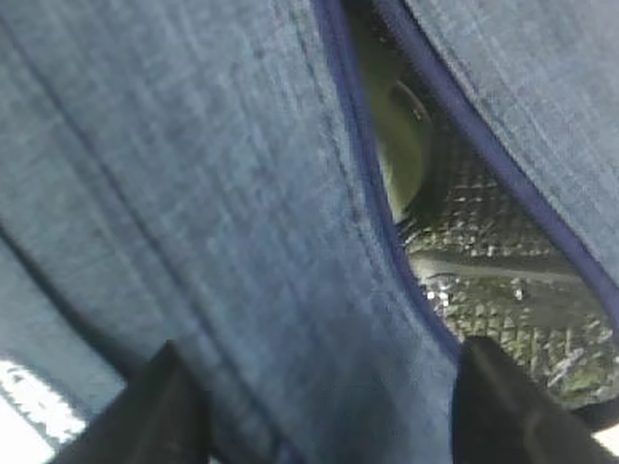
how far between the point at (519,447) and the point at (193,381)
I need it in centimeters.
4.3 centimeters
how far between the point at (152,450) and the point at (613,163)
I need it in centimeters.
14.4 centimeters
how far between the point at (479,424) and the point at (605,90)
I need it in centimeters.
11.9 centimeters
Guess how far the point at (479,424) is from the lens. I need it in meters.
0.104 meters
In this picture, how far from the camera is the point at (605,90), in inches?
7.6 inches
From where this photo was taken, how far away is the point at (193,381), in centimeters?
10.6 centimeters
